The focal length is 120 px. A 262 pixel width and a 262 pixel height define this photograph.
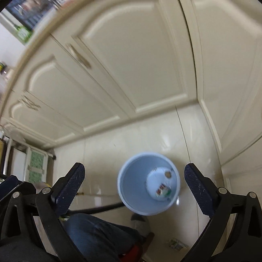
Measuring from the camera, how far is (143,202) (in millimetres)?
510

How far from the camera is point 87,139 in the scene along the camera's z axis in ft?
3.349

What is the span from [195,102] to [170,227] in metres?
0.770

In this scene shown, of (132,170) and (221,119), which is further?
(132,170)

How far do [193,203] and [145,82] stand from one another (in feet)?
2.187

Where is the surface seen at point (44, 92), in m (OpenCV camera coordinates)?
(-0.442, -0.194, 0.501)

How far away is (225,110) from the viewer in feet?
1.138

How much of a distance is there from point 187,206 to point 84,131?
2.756 feet

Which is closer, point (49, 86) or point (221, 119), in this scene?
point (221, 119)

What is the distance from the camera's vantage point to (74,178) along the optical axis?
88mm

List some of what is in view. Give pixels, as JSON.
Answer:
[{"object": "small printed wrapper", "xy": [177, 243]}]

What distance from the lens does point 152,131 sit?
0.789 metres

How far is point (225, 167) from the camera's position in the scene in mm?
429

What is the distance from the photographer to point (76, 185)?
89mm

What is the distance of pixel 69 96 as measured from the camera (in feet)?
1.831

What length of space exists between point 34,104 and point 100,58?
1.620ft

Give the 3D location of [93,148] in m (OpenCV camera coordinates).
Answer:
(-0.294, 0.141, 0.948)

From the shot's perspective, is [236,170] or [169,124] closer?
[236,170]
